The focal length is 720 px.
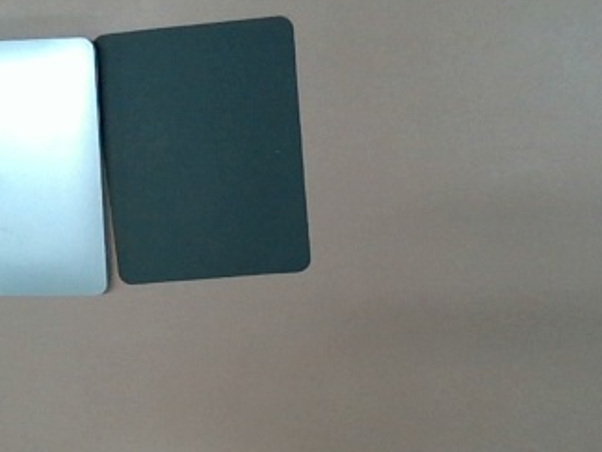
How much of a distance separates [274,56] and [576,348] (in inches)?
13.96

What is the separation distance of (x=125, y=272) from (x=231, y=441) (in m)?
0.178

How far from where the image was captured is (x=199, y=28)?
57.8 centimetres

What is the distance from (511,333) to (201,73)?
34.0 centimetres

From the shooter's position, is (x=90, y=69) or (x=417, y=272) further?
(x=417, y=272)

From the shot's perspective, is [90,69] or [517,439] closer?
[90,69]

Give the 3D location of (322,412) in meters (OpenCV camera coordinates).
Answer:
(0.018, 0.163, 0.631)

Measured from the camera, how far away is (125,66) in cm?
58.0

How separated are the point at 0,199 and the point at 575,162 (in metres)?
0.473

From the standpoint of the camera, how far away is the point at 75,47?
565 mm

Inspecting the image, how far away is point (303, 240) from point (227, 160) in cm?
9.2

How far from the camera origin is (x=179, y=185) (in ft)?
1.951

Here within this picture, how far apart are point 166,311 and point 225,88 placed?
0.639 feet

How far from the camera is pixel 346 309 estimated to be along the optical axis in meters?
0.618

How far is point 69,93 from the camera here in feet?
1.870

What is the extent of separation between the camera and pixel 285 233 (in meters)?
0.605

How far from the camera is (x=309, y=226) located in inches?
23.85

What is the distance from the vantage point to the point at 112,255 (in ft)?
1.974

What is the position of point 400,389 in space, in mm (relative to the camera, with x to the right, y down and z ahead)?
(85, 142, 630)

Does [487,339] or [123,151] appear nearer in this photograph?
[123,151]

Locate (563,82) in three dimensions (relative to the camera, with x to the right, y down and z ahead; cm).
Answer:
(20.8, -11.4, 59.8)
